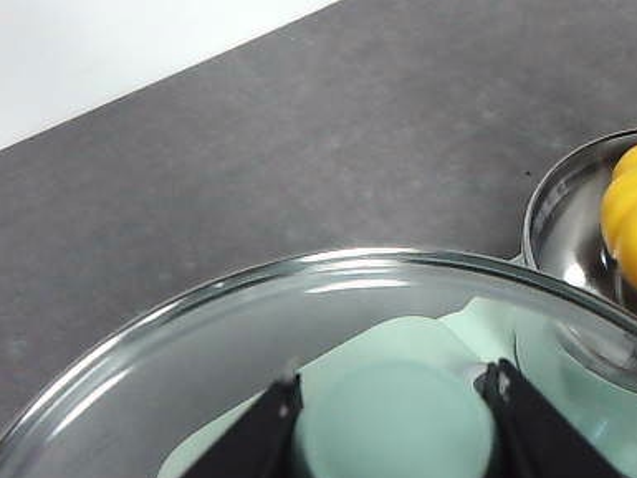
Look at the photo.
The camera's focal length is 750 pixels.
please estimate depth for the spot at (166, 146)
Report lengths in cm. -> ~62.5 cm
Of the lid at (349, 435) and the spot at (133, 17), which is a longer way from the camera? -> the spot at (133, 17)
So how far away from us is the spot at (573, 465) in this picture, in cm? -> ~9.7 cm
how far between the lid at (349, 435) and the spot at (166, 146)
Report lengths in cm. -> ~56.2 cm
Need to know the nearer one: the spot at (361, 427) or the spot at (65, 187). -> the spot at (361, 427)
Of the spot at (503, 353) and the spot at (356, 467), which one is farther from the camera? -> the spot at (503, 353)
